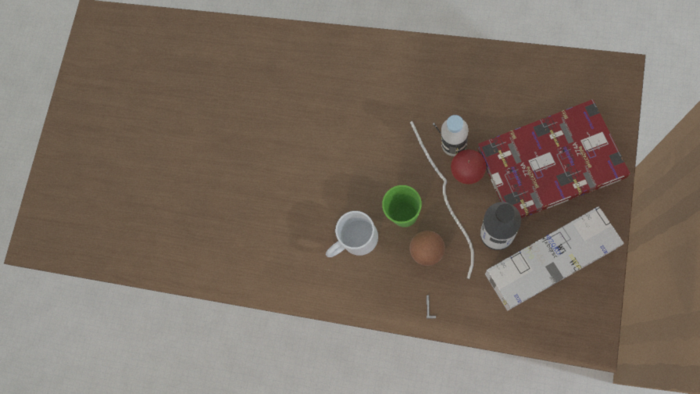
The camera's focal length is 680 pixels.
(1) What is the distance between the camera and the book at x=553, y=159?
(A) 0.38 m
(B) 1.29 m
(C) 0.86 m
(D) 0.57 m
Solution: B
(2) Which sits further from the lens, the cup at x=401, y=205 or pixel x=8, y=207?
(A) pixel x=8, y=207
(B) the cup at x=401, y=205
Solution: A
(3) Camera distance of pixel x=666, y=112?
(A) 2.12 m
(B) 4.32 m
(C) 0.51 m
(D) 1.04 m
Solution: A
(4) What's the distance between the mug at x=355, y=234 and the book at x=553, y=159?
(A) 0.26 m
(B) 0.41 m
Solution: B
